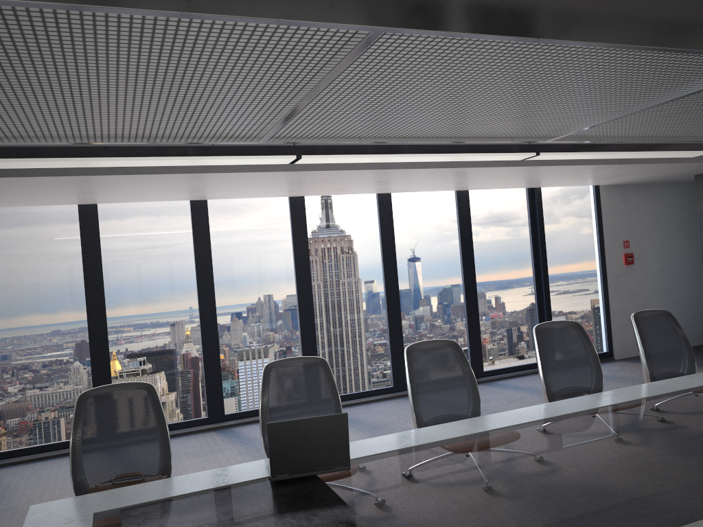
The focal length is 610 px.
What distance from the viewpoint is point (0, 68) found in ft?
5.49

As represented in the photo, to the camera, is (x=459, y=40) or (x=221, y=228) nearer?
(x=459, y=40)

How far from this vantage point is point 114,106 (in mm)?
2115

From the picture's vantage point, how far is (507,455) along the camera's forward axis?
2.85 m

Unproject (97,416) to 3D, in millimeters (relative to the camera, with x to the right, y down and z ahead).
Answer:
(-1304, 783, 3122)

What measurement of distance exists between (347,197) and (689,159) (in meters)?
3.98

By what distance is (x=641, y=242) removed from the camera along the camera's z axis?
9129mm

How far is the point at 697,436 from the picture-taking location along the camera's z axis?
2.89 meters

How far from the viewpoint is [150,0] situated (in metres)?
1.35

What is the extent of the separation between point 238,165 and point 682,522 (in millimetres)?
4027

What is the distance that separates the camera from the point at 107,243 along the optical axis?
6.49 meters

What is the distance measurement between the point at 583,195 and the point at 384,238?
3215mm

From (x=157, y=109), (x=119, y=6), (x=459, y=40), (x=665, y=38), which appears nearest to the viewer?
(x=119, y=6)

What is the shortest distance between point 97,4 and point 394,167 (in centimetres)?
440

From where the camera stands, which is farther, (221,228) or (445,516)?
(221,228)

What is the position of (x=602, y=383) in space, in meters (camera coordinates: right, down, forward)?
(1.78, 0.85, 4.31)

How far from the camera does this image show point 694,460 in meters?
2.59

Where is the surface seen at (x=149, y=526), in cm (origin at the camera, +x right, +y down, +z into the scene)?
(-79, 102, 237)

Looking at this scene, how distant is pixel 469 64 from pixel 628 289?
8021mm

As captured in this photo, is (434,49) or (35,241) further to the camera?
(35,241)

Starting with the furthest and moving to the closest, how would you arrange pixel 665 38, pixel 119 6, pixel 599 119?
pixel 599 119 → pixel 665 38 → pixel 119 6

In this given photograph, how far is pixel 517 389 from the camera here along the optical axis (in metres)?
7.50

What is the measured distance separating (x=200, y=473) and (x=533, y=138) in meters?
2.47
